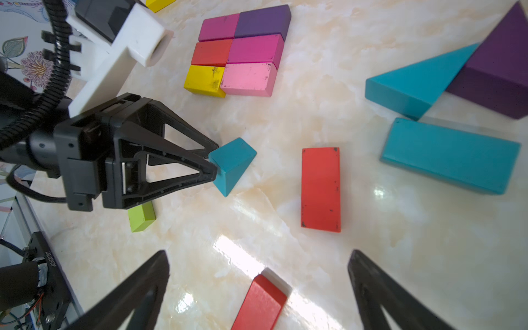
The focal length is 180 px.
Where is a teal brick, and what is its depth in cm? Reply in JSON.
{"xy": [448, 156], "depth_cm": 11.6}
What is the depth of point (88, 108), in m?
0.131
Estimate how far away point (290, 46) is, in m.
0.198
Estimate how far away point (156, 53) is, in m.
0.139
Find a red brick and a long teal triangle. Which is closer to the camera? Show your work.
Red brick: at (320, 189), depth ≈ 14.6 cm
Long teal triangle: at (414, 82), depth ≈ 11.8 cm
Depths: 11.8 < 14.6
Closer to the camera: long teal triangle
